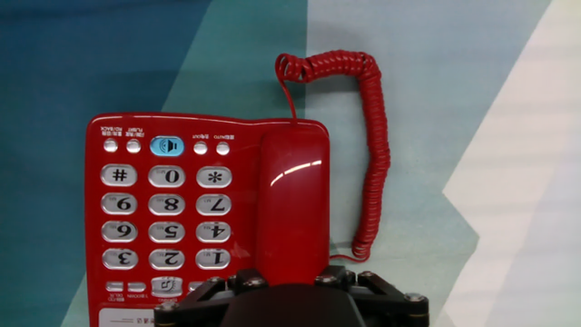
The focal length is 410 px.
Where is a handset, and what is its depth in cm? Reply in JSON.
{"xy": [293, 181], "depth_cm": 26.4}
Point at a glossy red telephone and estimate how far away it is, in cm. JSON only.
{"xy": [206, 184], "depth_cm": 26.9}
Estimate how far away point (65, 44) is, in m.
0.271
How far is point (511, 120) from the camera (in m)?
0.306
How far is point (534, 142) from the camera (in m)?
0.313
